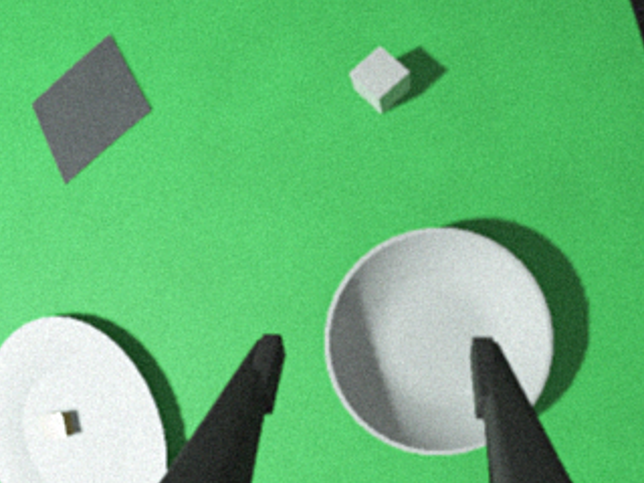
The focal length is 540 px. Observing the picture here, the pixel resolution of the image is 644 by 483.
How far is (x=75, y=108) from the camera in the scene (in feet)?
1.503

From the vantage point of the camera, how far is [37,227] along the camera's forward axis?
45.3 centimetres

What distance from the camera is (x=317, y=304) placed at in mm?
394

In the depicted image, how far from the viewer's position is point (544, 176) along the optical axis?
14.71 inches

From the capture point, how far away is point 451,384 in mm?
364
